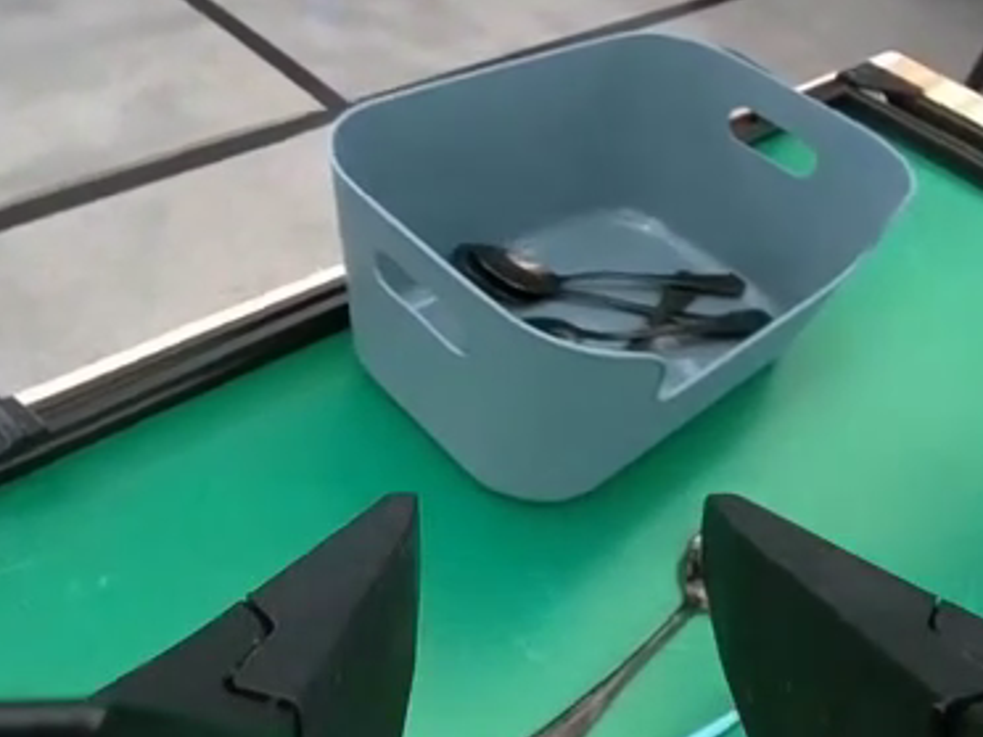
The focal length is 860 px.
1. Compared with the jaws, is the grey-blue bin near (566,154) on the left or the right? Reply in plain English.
Compared with the jaws, the grey-blue bin near (566,154) is off to the right.
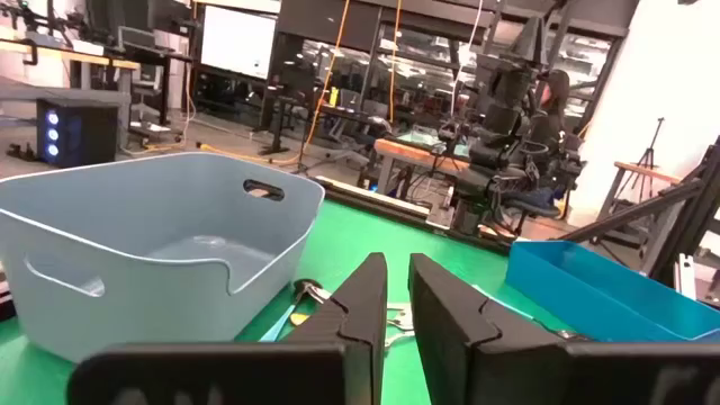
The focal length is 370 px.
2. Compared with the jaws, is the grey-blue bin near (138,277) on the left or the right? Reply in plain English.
Compared with the jaws, the grey-blue bin near (138,277) is off to the left.
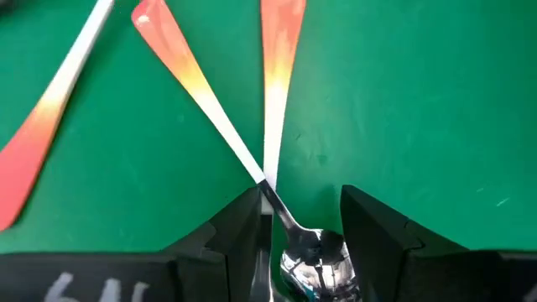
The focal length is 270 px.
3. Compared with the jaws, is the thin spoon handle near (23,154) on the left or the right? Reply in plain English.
Compared with the jaws, the thin spoon handle near (23,154) is off to the left.
